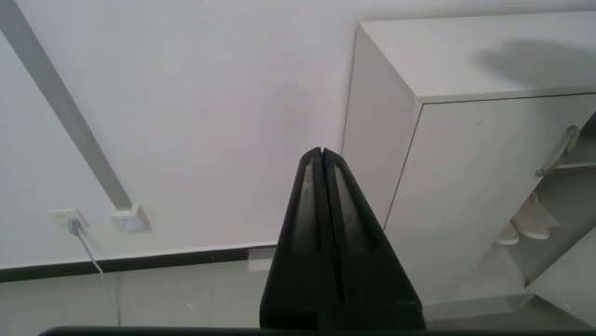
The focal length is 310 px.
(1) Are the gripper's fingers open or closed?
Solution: The gripper's fingers are closed together.
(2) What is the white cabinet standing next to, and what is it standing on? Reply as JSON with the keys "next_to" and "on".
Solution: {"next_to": "white wall", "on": "pale floor"}
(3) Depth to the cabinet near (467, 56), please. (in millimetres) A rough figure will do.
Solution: 397 mm or so.
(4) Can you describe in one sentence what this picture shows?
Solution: A dark gripper points into a room with a white wall, a pale shiny floor, a white cabinet on the right and a wall socket on the left.
